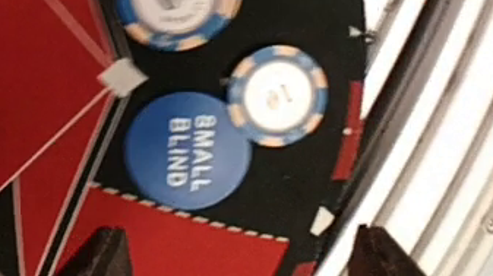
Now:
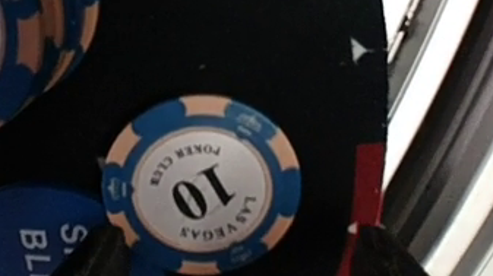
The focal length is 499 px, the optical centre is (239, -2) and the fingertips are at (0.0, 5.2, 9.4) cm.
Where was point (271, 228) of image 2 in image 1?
[310, 120]
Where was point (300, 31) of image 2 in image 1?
[328, 19]
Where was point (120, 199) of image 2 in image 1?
[237, 97]
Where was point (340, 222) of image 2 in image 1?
[340, 127]
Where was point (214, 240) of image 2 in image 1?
[281, 124]
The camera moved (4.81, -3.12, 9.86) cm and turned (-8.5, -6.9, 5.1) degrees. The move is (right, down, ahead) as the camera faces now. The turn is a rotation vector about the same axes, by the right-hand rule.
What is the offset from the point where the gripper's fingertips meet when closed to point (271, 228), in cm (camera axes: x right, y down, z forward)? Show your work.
Match in image 1: (310, 120)
Lens distortion: large, but it mostly cancels out here
Corrected for the turn = (310, 120) rotated by (8.5, 6.9, -5.1) degrees = (378, 36)
Shift in y = 36 - 228 = -192 px
Pixels from centre = 36 - (-2) = 38 px
Depth = (focal length · move down - pixels from centre · move ahead) / shift = (499 · (-3.12) - 38 · 9.86) / (-192) = (-1556.88 - 374.68) / (-192) = -1931.56 / (-192) = 10.1 cm
Right of the camera ≈ 0.7 cm
Down from the camera ≈ 5.0 cm
From the fingertips = (right, down, depth) - fingertips = (0.7, 5.0, 10.1) - (0.0, 5.2, 9.4) = (0.7, -0.2, 0.7) cm
Between the fingers? maybe
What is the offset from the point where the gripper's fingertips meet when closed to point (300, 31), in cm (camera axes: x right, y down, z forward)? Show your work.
Match in image 1: (328, 19)
Lens distortion: small
Corrected for the turn = (328, 19) rotated by (8.5, 6.9, -5.1) degrees = (391, -67)
Shift in y = -67 - 31 = -98 px
Pixels from centre = -67 - (-2) = -65 px
Depth = (focal length · move down - pixels from centre · move ahead) / shift = (499 · (-3.12) - (-65) · 9.86) / (-98) = (-1556.88 - (-640.9)) / (-98) = -915.98 / (-98) = 9.3 cm
Right of the camera = (x - centre x) · depth / focal length = (300 - 239) · 9.3 / 499 = 1.1 cm
Down from the camera = (y - centre y) · depth / focal length = (31 - (-2)) · 9.3 / 499 = 0.6 cm
From the fingertips = (right, down, depth) - fingertips = (1.1, 0.6, 9.3) - (0.0, 5.2, 9.4) = (1.1, -4.6, -0.1) cm
Between the fingers? no
